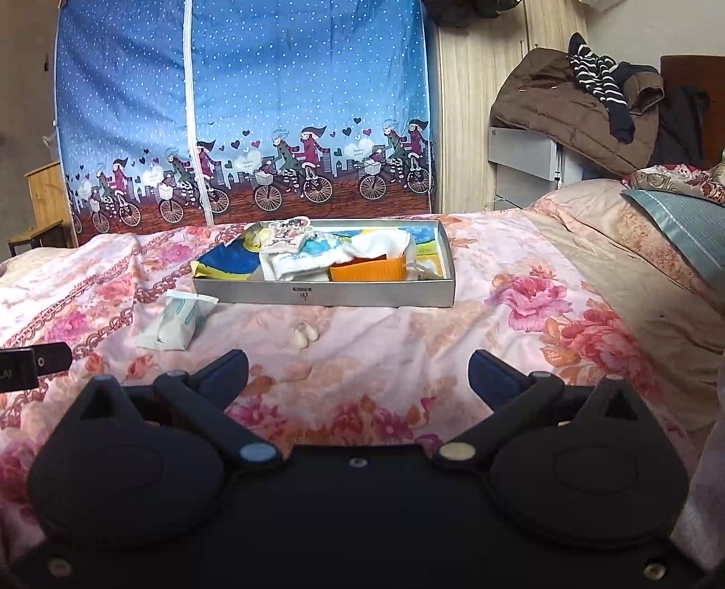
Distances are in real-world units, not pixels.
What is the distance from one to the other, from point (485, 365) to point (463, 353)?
0.200 meters

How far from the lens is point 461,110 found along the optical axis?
1039 mm

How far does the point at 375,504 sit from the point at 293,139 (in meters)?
1.126

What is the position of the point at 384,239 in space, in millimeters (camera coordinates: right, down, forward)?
(32, -54, 426)

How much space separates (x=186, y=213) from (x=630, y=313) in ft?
4.185

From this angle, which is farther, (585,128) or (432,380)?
(585,128)

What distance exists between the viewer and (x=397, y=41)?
926 mm

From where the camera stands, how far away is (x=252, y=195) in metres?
1.097

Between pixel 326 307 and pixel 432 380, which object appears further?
pixel 326 307

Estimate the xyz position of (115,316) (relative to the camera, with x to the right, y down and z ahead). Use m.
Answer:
(-0.346, 0.049, 0.389)

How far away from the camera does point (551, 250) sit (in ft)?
1.687

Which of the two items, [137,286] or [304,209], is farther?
[304,209]

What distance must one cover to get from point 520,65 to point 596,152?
556 millimetres

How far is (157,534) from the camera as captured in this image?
1.26 inches

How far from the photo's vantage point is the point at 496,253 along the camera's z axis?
1.657 ft

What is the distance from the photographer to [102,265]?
54.6cm

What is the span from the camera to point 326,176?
3.611 ft
